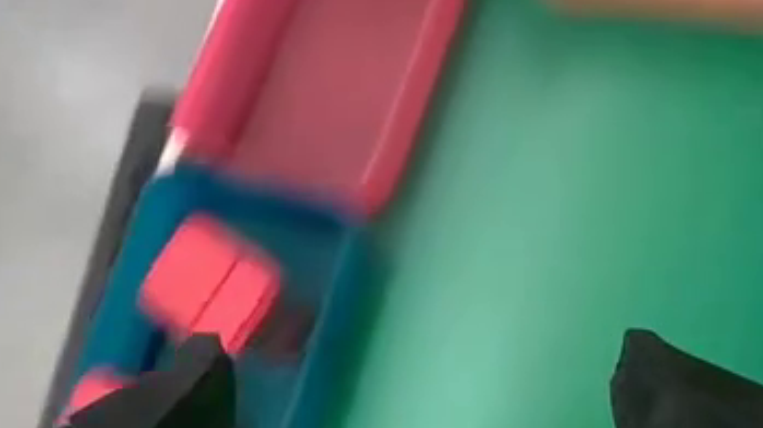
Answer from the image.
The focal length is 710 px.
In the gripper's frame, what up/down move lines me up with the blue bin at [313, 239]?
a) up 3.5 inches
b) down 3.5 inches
b)
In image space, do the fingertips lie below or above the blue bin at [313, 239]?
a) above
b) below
b)
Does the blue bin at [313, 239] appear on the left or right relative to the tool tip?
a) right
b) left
b)
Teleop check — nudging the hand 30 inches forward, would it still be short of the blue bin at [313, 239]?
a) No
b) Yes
a)
